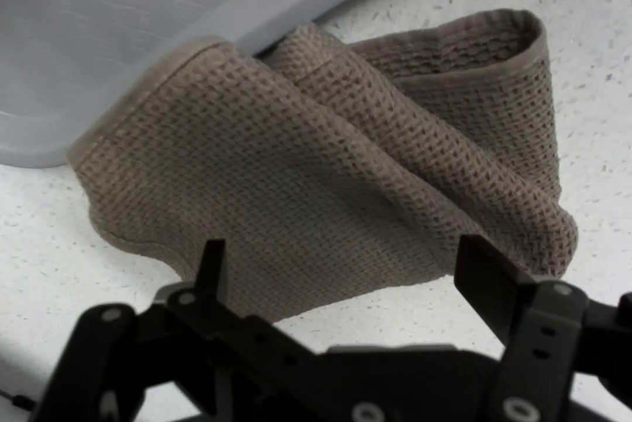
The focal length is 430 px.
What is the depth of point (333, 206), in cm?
19.9
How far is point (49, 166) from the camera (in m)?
0.21
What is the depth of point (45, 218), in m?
0.26
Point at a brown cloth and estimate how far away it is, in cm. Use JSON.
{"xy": [334, 154], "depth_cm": 16.5}
